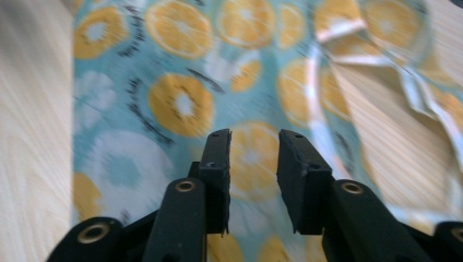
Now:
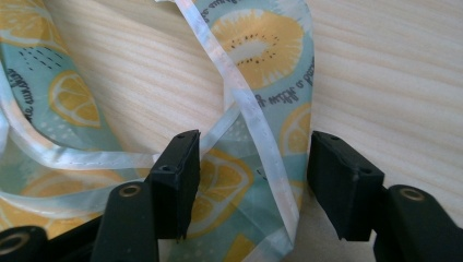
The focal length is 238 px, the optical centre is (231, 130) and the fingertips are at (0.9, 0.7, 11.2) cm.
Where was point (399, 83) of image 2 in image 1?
out of view
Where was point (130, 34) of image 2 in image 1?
[372, 115]
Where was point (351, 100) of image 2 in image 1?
out of view
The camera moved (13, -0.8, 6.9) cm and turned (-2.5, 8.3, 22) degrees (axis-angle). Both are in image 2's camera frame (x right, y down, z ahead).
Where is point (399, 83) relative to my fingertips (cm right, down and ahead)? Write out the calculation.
Same point in image 1: out of view, so can't triangulate
Estimated depth: about 12.4 cm
Right of the camera = (x - centre x) * depth / focal length = (399 - 231) * 12.4 / 238 = 8.8 cm
Down from the camera = (y - centre y) * depth / focal length = (83 - 130) * 12.4 / 238 = -2.4 cm
From the fingertips = (right, down, depth) - fingertips = (8.8, -2.4, 12.4) - (0.9, 0.7, 11.2) = (7.9, -3.1, 1.2) cm
Is that point where the fingertips would close? no
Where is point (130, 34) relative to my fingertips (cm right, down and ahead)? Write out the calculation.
Same point in image 1: (372, 115)
Lens distortion: small
Without the rotation = (372, 115) rotated by (2.5, -8.3, -22) degrees = (314, 64)
Shift in x = 314 - 130 = 184 px
Pixels from centre = 314 - 231 = 83 px
Depth = (focal length * move right - pixels from centre * move ahead) / shift = (238 * 13 - 83 * 6.9) / 184 = (3094 - 572.7) / 184 = 2521.3 / 184 = 13.7 cm
Right of the camera = (x - centre x) * depth / focal length = (130 - 231) * 13.7 / 238 = -5.8 cm
Down from the camera = (y - centre y) * depth / focal length = (34 - 130) * 13.7 / 238 = -5.5 cm
From the fingertips = (right, down, depth) - fingertips = (-5.8, -5.5, 13.7) - (0.9, 0.7, 11.2) = (-6.7, -6.2, 2.5) cm
Is that point where the fingertips would close? no
